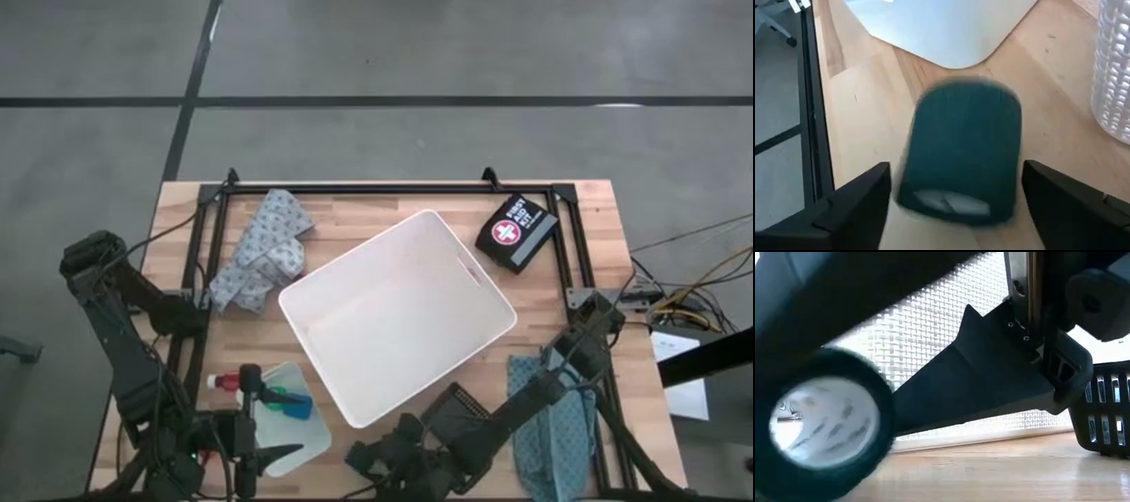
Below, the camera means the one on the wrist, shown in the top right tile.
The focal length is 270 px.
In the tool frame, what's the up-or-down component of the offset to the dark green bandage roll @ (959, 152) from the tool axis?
12 millimetres up.
